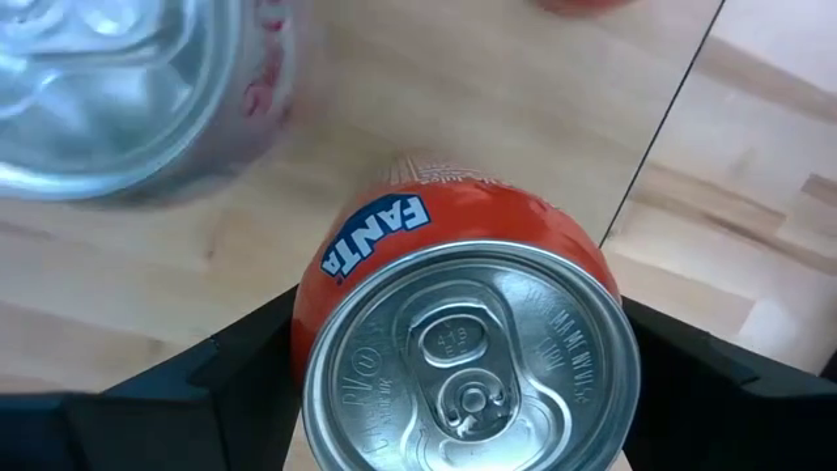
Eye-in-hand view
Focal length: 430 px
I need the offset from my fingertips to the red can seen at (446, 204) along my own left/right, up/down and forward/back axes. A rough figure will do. Travel 5 mm to the left, 35 mm up and 23 mm back.
